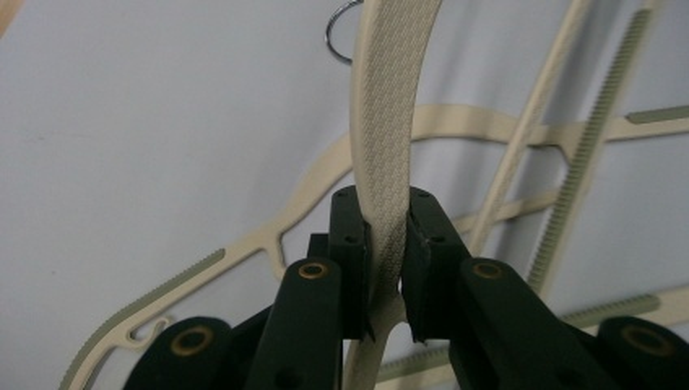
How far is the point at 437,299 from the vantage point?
78mm

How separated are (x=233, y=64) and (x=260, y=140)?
0.194 feet

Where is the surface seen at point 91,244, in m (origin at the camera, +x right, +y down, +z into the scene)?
(-0.150, 0.029, 0.208)

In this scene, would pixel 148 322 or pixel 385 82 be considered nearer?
pixel 385 82

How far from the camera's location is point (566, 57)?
173 millimetres

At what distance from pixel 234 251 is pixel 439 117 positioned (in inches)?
4.94

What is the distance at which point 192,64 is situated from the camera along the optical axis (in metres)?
0.228

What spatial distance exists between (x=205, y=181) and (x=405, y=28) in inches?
6.39

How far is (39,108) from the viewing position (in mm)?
250

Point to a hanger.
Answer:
[390, 163]

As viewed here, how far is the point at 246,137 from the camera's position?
203 millimetres

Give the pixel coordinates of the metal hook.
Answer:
(329, 28)

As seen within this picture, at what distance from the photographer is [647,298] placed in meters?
0.139

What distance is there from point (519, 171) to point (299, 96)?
0.123 metres

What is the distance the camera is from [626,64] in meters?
0.165

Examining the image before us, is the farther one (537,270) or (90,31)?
(90,31)

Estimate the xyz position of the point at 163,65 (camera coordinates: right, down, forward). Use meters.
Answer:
(-0.121, -0.086, 0.234)

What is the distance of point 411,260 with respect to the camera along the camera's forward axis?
0.085 metres

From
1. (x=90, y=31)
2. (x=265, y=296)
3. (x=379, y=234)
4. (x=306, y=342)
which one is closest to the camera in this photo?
(x=306, y=342)
